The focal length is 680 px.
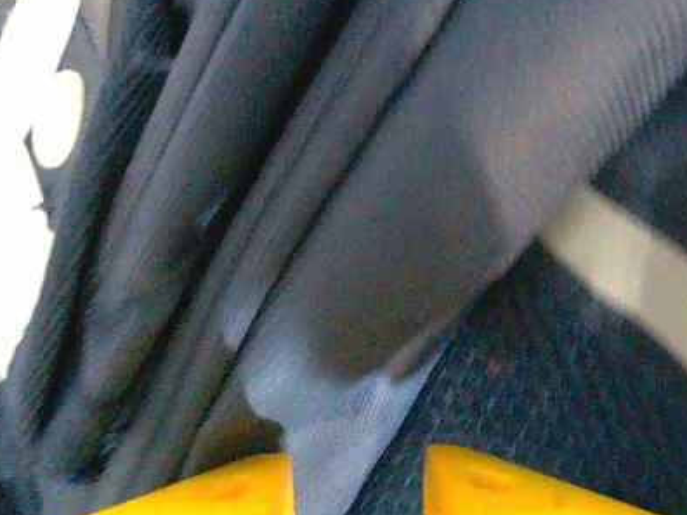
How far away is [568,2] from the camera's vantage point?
6.2 centimetres

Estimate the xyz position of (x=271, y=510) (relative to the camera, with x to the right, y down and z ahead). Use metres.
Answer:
(-0.008, 0.029, 0.079)

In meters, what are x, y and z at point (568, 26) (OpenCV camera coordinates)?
(0.021, -0.022, 0.062)

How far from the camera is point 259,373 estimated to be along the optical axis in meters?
0.08

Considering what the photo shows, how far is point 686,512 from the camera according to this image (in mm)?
86

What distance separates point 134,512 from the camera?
0.07 meters

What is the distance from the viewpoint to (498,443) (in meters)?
0.10

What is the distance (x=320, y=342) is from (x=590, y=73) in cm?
4.3

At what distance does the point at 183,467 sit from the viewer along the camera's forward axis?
92mm

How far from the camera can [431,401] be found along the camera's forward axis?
0.10 meters

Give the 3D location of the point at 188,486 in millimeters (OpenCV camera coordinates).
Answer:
(-18, 27, 81)

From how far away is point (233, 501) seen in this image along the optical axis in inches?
3.03

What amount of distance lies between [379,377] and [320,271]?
0.02m

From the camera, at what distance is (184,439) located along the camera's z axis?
91 mm
